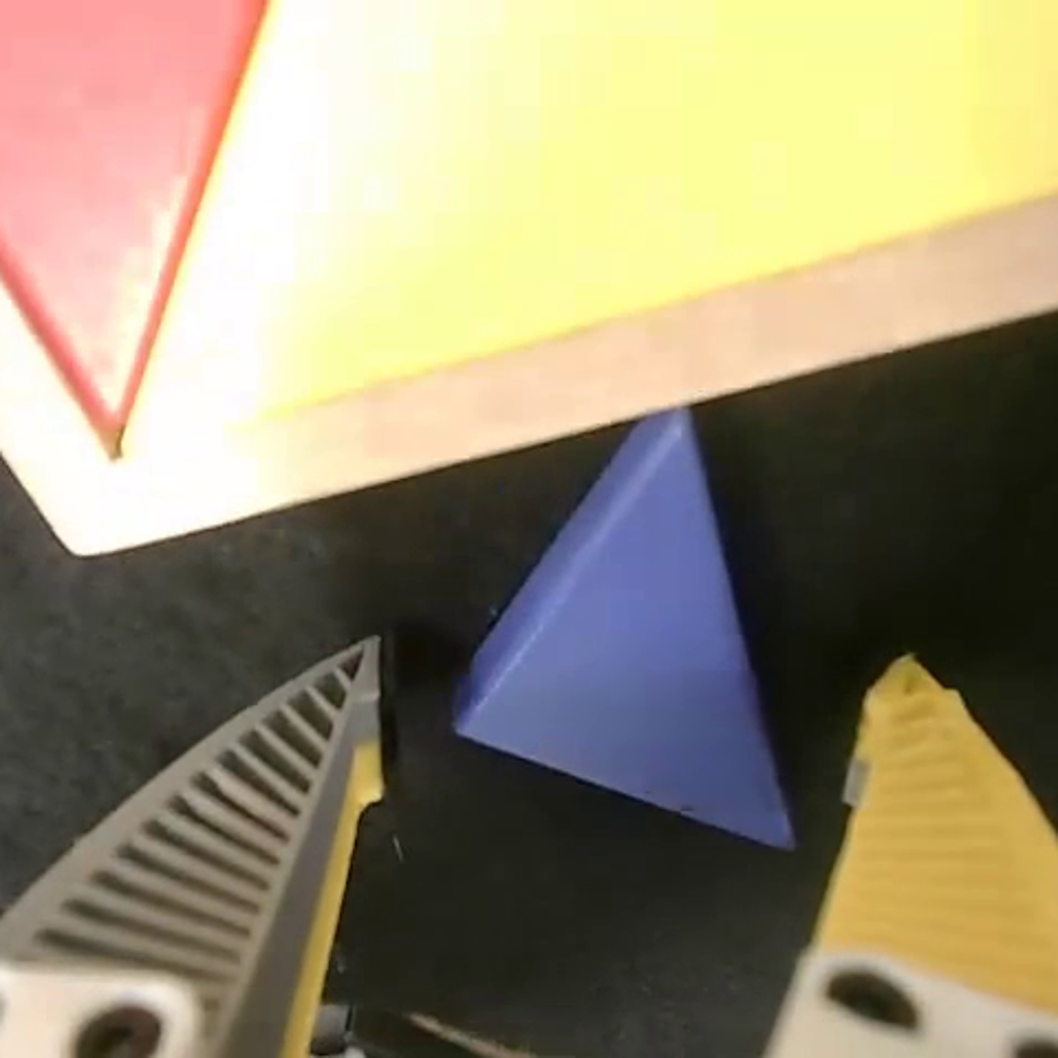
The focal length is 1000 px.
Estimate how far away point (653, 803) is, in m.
0.131
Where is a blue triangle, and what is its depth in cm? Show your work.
Position in the image: (609, 677)
Edges: (457, 694), (740, 626)
Apparent size = sqrt((740 - 457)^2 + (694 - 626)^2) = 291 px
Actual size: about 3.4 cm
Depth = focal length * actual size / apparent size = 1000 * 3.4 / 291 = 11.7 cm
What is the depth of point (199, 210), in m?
0.084
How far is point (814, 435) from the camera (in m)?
0.099
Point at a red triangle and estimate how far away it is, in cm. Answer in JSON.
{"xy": [65, 120], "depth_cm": 8.0}
